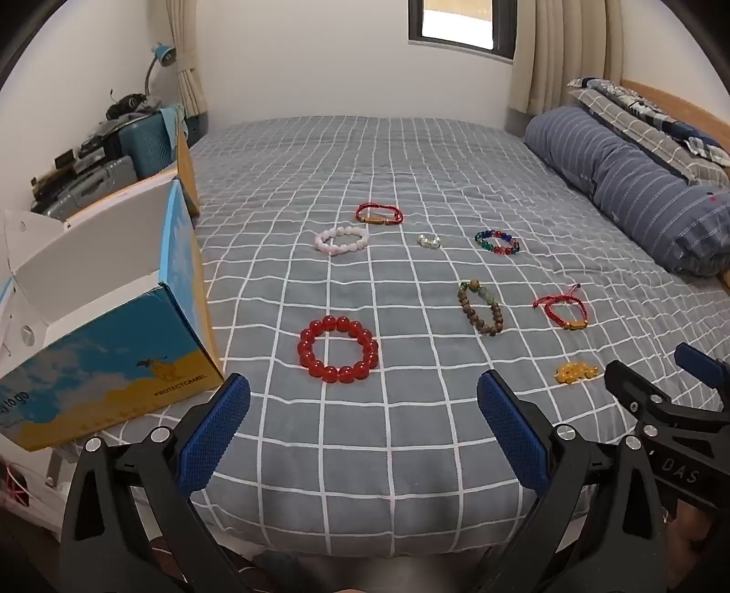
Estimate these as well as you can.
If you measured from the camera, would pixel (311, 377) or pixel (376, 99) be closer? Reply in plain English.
Comparing how far pixel (311, 377) and pixel (376, 99) are from the camera, the nearer is pixel (311, 377).
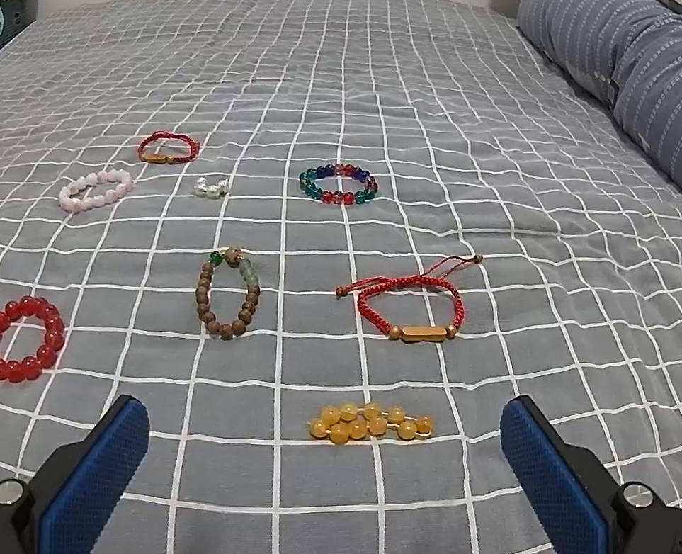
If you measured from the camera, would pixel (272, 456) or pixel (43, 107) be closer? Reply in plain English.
Comparing how far pixel (272, 456) and pixel (43, 107) are from the camera, the nearer is pixel (272, 456).
